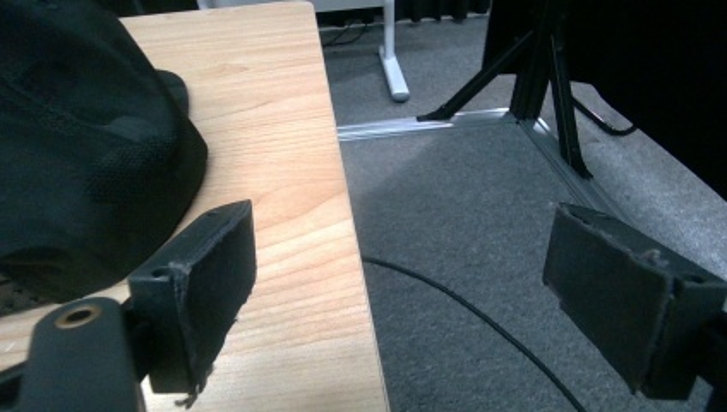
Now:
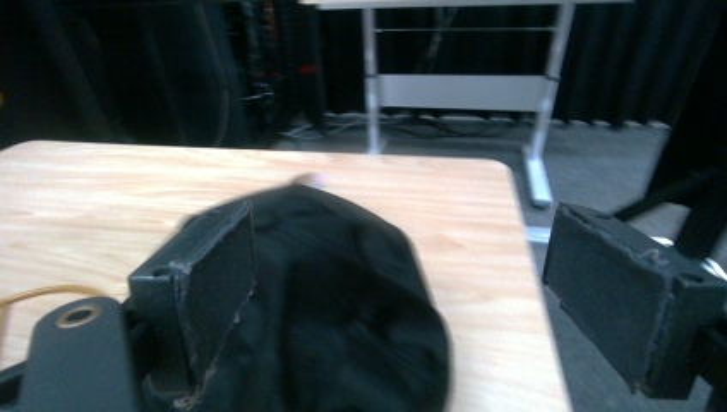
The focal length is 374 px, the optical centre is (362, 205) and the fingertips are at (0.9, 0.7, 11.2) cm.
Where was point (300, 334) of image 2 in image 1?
out of view
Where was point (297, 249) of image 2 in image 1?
out of view
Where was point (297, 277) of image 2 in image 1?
out of view
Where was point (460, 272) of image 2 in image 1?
[241, 88]
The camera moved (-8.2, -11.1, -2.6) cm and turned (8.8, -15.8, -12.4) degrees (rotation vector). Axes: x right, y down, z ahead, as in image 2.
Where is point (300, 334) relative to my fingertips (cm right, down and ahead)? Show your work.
Same point in image 1: out of view, so can't triangulate
Depth: about 18.4 cm
Right of the camera = (x - centre x) * depth / focal length = (300 - 362) * 18.4 / 374 = -3.1 cm
Down from the camera = (y - centre y) * depth / focal length = (334 - 205) * 18.4 / 374 = 6.3 cm
From the fingertips = (right, down, depth) - fingertips = (-3.1, 6.3, 18.4) - (0.9, 0.7, 11.2) = (-4.0, 5.6, 7.2) cm
Between the fingers? no
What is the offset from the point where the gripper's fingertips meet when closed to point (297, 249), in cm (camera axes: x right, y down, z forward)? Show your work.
Same point in image 1: out of view, so can't triangulate
Depth: about 18.9 cm
Right of the camera = (x - centre x) * depth / focal length = (297 - 362) * 18.9 / 374 = -3.3 cm
Down from the camera = (y - centre y) * depth / focal length = (249 - 205) * 18.9 / 374 = 2.2 cm
From the fingertips = (right, down, depth) - fingertips = (-3.3, 2.2, 18.9) - (0.9, 0.7, 11.2) = (-4.2, 1.5, 7.7) cm
Between the fingers? no
